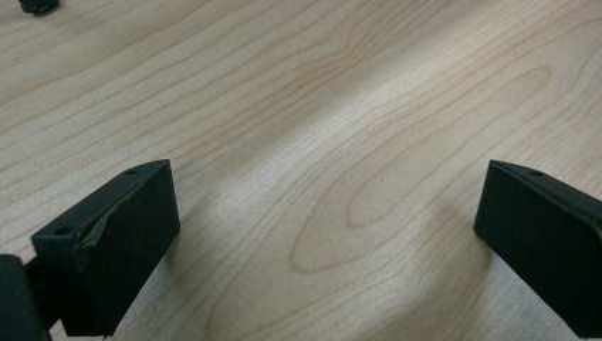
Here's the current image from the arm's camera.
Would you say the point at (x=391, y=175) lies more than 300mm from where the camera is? no
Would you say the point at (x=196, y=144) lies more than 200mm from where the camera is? no
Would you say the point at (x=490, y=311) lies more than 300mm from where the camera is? no
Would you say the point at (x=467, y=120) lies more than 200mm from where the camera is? no
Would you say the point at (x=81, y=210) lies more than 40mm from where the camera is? yes
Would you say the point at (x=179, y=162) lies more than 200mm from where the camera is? no
